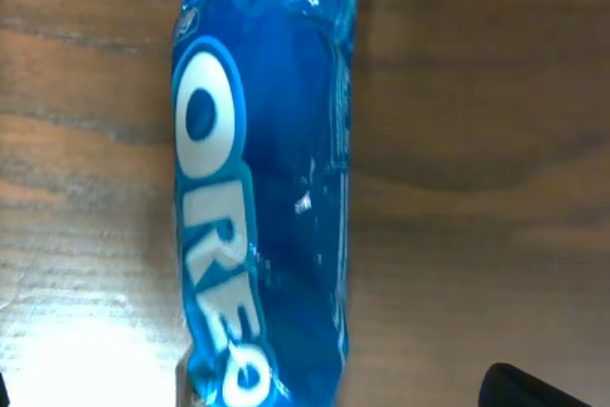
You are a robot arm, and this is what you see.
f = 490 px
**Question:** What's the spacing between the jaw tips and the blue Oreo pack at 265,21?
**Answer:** 3.1 inches

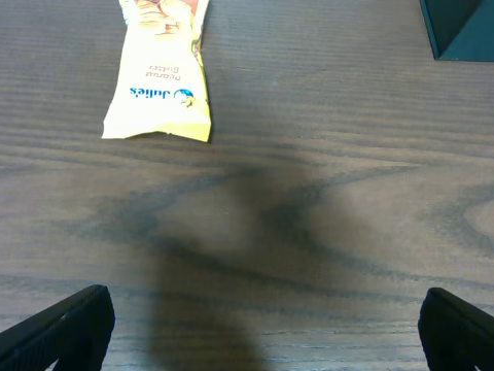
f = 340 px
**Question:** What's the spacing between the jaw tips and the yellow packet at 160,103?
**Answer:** 6.0 inches

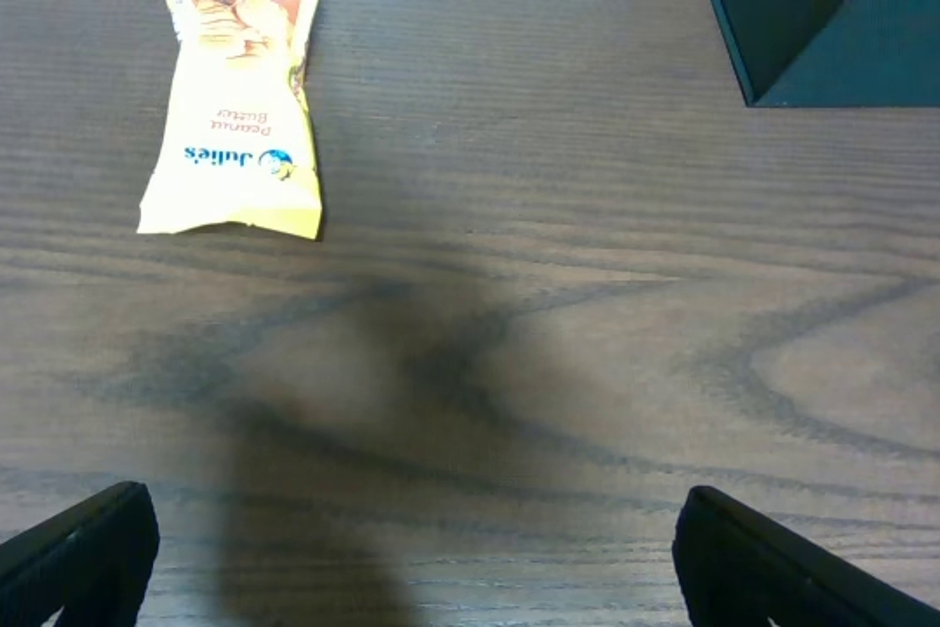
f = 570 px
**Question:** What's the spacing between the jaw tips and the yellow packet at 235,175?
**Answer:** 6.0 inches

